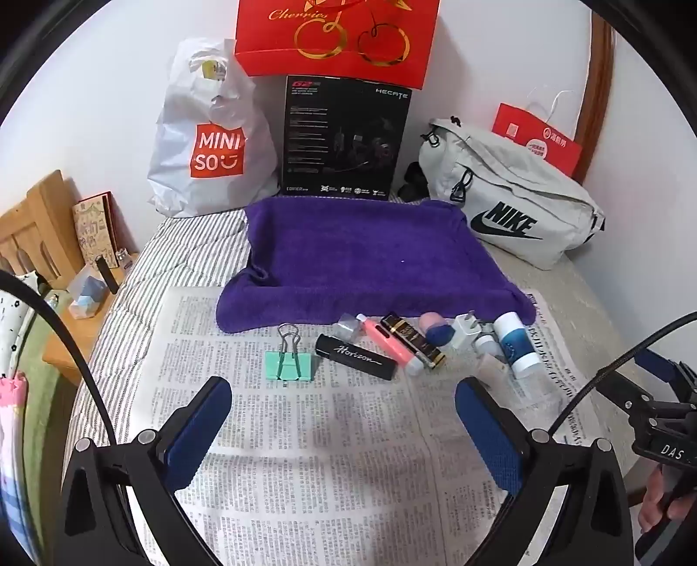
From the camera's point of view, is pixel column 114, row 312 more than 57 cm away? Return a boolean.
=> false
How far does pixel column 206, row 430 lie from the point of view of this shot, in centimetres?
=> ~8.0 cm
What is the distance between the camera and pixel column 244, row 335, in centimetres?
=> ~26.3 cm
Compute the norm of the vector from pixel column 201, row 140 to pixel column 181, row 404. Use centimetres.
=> ~36.3 cm
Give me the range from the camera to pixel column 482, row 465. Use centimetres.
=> ~18.7 cm
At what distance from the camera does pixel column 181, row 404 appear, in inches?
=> ~7.8 in
